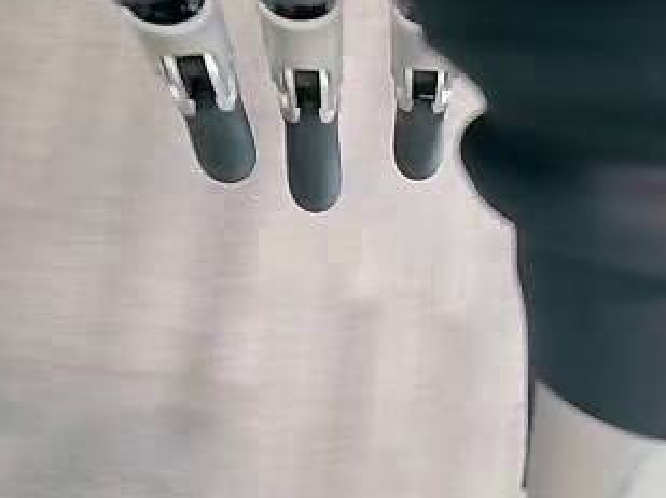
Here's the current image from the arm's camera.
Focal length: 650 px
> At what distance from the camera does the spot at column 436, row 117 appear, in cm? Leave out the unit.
15.5
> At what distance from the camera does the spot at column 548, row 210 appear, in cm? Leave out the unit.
6.0
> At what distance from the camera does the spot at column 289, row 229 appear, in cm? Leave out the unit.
63.2
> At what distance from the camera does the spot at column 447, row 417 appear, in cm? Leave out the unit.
65.7
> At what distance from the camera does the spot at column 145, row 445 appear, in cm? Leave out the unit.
56.2
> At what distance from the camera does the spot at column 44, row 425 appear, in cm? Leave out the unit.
54.3
